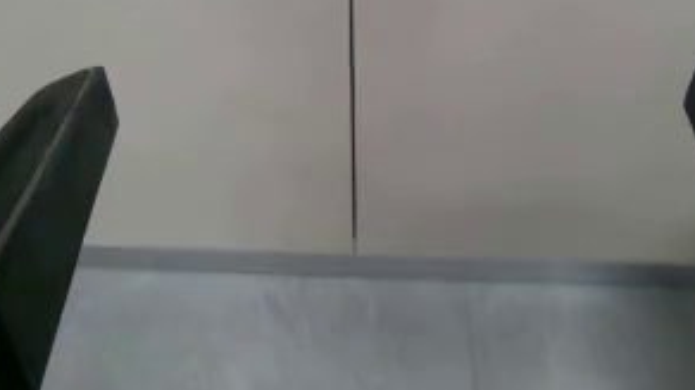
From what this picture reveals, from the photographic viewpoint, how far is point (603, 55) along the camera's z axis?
1.846ft

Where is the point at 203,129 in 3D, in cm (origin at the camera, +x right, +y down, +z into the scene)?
(-12.0, -5.5, 63.7)

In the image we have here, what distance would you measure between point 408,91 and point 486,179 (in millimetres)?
127

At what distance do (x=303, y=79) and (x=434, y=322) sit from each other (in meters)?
0.378

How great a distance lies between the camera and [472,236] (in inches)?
29.22

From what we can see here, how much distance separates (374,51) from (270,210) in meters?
0.217

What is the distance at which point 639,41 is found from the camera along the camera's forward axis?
55.1 cm

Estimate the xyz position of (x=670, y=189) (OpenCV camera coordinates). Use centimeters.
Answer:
(28.2, -0.6, 68.0)

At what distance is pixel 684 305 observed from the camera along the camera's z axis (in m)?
0.871

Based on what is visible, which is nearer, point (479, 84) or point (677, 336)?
point (479, 84)

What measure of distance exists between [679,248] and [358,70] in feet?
1.255

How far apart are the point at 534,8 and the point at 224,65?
9.12 inches

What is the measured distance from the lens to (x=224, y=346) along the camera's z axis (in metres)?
0.849

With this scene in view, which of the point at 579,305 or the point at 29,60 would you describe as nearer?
the point at 29,60

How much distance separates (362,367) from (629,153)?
1.184 feet

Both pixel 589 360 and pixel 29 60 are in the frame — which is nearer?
pixel 29 60

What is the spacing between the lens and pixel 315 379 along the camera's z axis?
82.5 centimetres

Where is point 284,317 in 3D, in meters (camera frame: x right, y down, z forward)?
(-0.071, 0.133, 0.871)

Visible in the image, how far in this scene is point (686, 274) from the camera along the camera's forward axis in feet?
2.877

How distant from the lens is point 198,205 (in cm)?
71.7

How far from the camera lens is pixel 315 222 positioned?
733 mm
